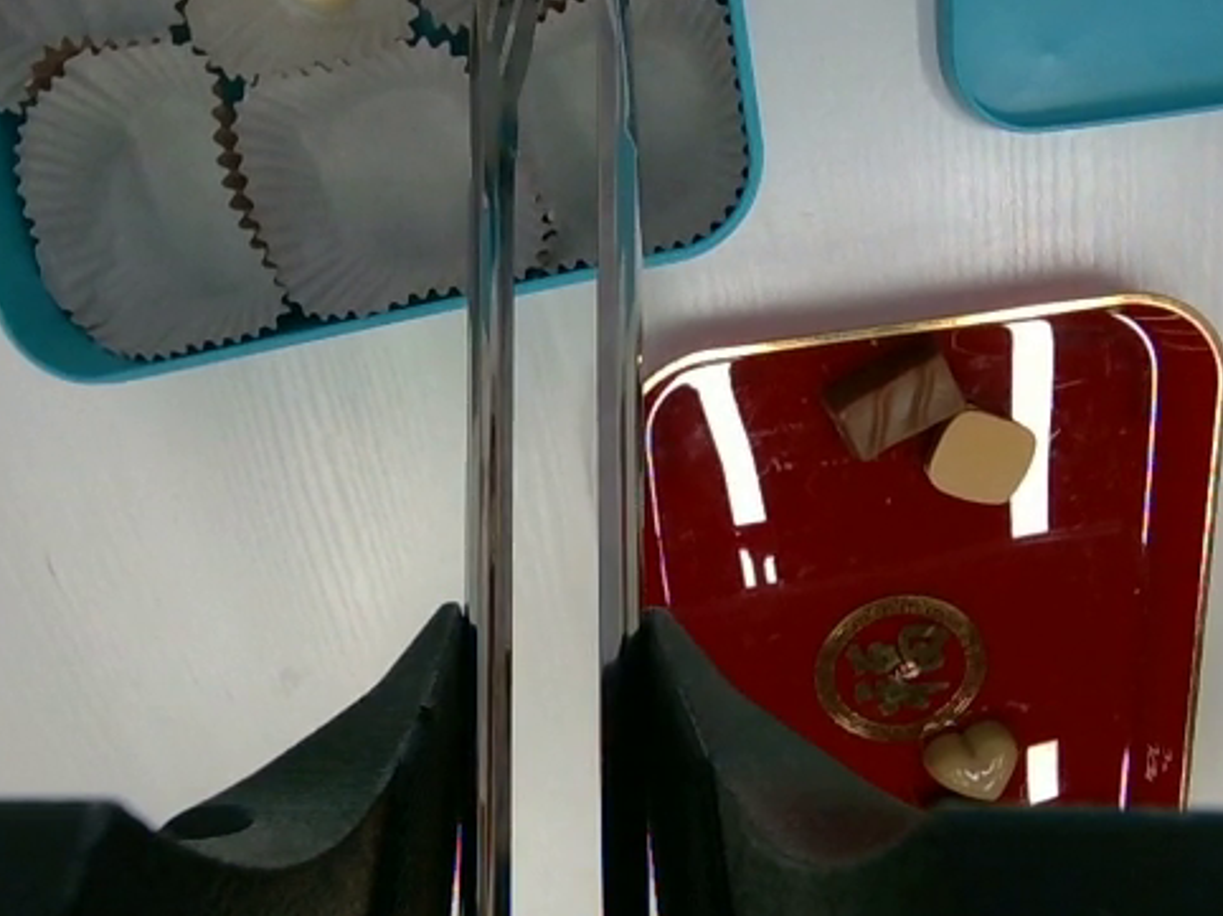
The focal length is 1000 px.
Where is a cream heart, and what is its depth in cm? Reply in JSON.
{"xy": [970, 762], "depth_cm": 32.5}
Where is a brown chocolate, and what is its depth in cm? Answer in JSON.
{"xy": [886, 402], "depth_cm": 27.8}
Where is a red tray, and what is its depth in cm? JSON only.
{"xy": [795, 554], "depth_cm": 31.1}
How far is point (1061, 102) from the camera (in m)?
0.259
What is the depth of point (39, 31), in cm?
25.2
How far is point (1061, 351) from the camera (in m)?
0.284
